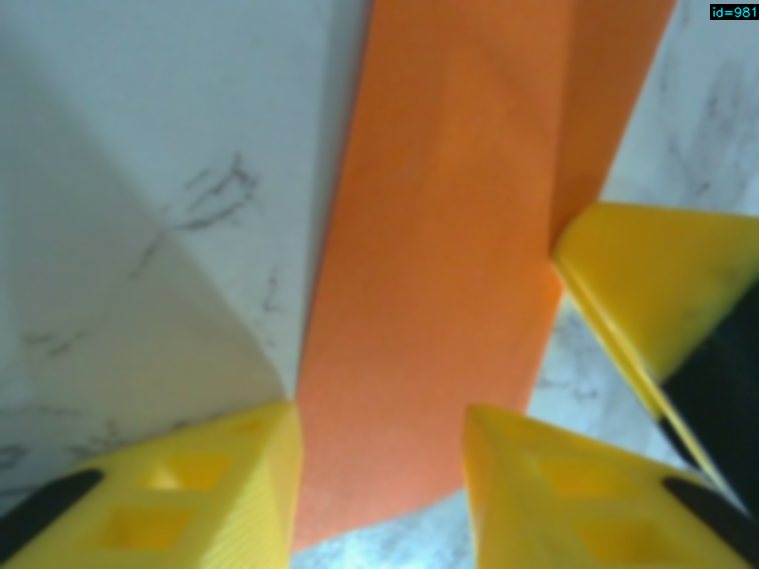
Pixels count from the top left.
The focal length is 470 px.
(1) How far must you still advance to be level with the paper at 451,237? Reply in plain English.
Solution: The forward distance from the fingertips along the tool axis to the paper at 451,237 is 26 millimeters.
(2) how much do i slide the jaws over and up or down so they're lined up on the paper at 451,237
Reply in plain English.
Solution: The planar move that aligns the end effector with the paper at 451,237 is 15 millimeters right and 31 millimeters up.
